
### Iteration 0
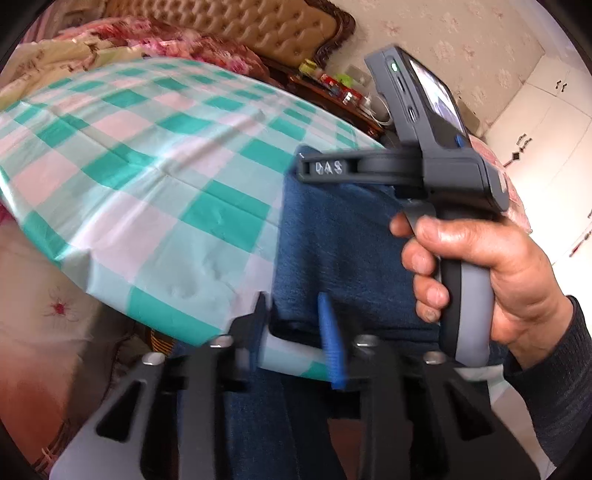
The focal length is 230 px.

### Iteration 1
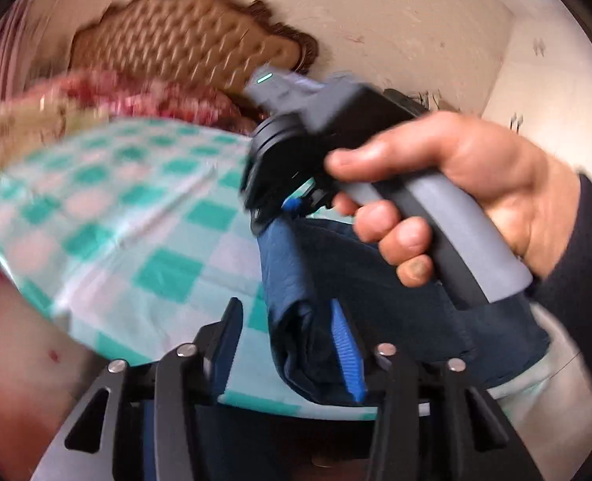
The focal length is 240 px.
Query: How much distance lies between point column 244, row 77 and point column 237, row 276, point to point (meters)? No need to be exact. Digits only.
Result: 1.44
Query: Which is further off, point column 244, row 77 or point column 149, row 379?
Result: point column 244, row 77
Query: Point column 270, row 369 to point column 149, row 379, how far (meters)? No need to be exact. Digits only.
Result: 0.14
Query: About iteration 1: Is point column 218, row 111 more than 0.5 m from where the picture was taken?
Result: Yes.
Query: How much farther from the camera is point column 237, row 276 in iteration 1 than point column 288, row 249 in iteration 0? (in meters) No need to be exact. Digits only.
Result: 0.09
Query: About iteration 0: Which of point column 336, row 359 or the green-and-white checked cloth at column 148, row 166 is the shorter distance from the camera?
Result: point column 336, row 359
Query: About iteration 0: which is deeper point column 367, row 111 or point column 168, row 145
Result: point column 367, row 111
